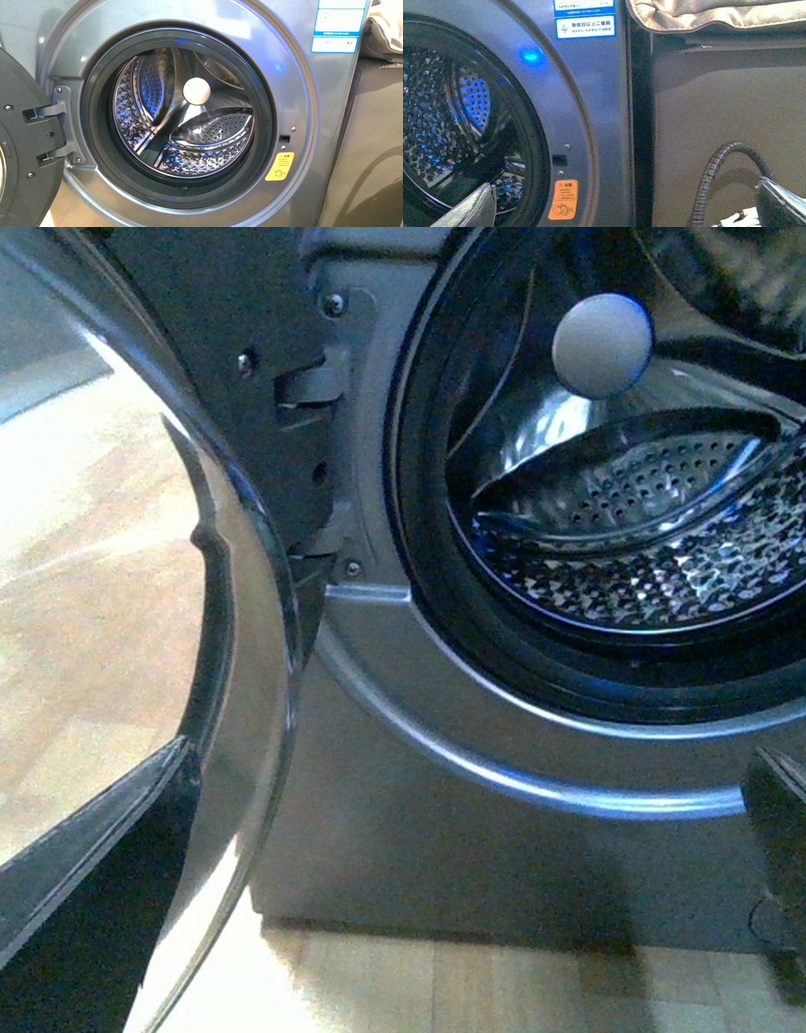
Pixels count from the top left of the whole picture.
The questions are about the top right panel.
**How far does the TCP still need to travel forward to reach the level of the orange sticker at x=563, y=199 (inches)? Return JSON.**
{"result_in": 8.7}

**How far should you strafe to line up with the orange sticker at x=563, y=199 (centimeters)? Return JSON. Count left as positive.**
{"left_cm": 4.5}

